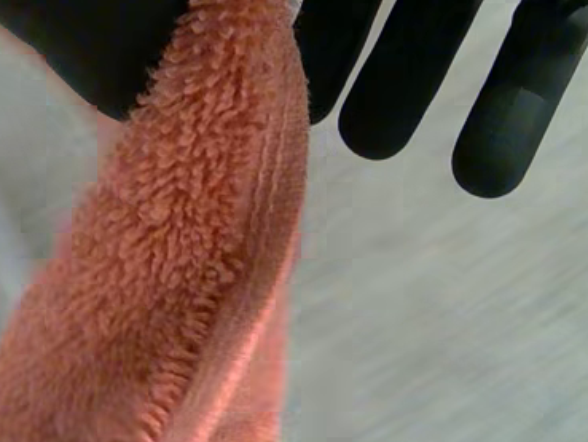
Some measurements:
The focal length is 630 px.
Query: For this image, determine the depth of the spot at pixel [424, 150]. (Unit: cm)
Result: 54.9
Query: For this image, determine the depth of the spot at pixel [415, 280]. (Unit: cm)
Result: 53.8
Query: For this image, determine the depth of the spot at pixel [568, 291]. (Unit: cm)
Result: 51.7
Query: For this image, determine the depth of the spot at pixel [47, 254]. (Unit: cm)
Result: 59.9
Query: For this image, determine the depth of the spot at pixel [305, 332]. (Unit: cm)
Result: 54.9
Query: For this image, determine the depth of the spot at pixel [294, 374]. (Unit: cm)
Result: 54.7
